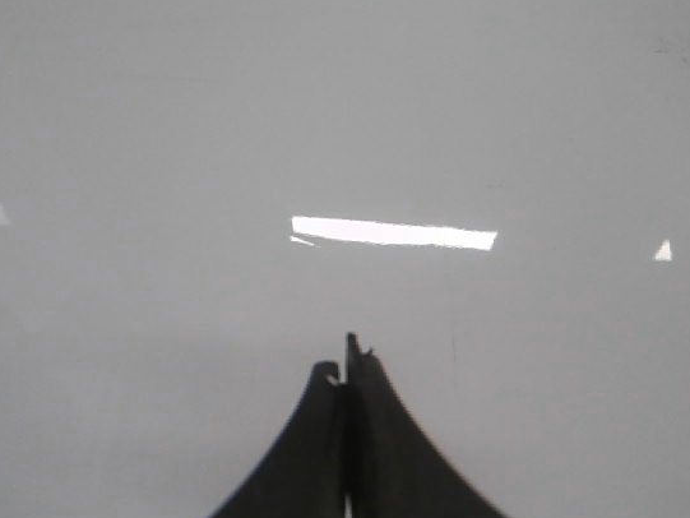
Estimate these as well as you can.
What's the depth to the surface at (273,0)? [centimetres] 37.4cm
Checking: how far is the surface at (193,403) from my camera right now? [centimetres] 35.7cm
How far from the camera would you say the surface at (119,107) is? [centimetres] 36.6cm
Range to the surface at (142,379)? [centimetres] 35.7cm
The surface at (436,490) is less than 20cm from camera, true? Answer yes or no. yes
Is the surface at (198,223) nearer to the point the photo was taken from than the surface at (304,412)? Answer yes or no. no
